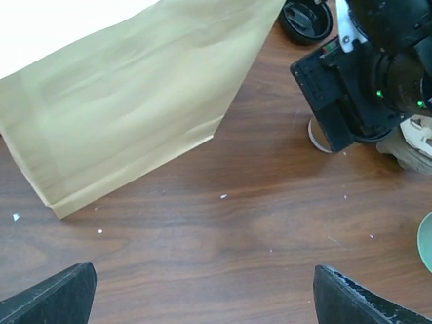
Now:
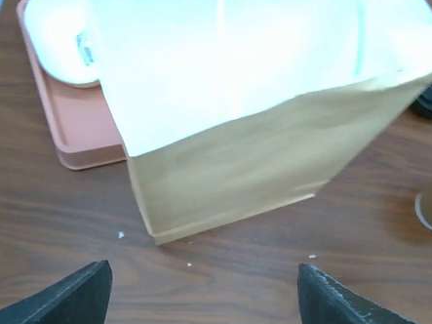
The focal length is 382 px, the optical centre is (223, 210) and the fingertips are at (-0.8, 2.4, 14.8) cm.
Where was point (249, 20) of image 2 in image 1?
out of view
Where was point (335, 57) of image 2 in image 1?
out of view
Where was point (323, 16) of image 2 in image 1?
out of view
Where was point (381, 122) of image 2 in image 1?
[258, 37]
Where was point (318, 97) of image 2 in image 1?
[183, 2]
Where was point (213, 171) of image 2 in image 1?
[92, 108]
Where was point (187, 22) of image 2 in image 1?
out of view
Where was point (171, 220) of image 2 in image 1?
[64, 181]
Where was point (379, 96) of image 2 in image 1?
[248, 0]
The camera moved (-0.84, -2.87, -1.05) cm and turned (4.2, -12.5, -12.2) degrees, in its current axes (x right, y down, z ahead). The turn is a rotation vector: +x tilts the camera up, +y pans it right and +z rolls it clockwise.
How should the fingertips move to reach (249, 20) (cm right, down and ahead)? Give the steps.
Same point in image 1: out of view, so can't triangulate
Depth by eye ≈ 21.6 cm
Right of the camera = (x - centre x) · depth / focal length = (249 - 223) · 21.6 / 382 = 1.5 cm
Down from the camera = (y - centre y) · depth / focal length = (20 - 210) · 21.6 / 382 = -10.7 cm
Offset = (right, down, depth) - fingertips = (1.5, -10.7, 21.6) - (-0.8, 2.4, 14.8) = (2.3, -13.1, 6.8) cm
Would closing now pinch that exact spot? no
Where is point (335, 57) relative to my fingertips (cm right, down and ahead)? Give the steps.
Same point in image 1: out of view, so can't triangulate
Depth by eye ≈ 21.8 cm
Right of the camera = (x - centre x) · depth / focal length = (335 - 223) · 21.8 / 382 = 6.4 cm
Down from the camera = (y - centre y) · depth / focal length = (57 - 210) · 21.8 / 382 = -8.7 cm
Offset = (right, down, depth) - fingertips = (6.4, -8.7, 21.8) - (-0.8, 2.4, 14.8) = (7.2, -11.1, 7.0) cm
Would closing now pinch that exact spot? no
